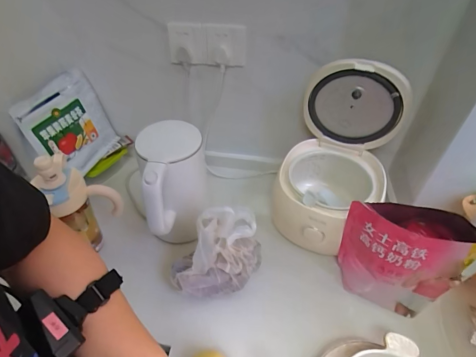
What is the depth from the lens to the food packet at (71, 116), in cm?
79.2
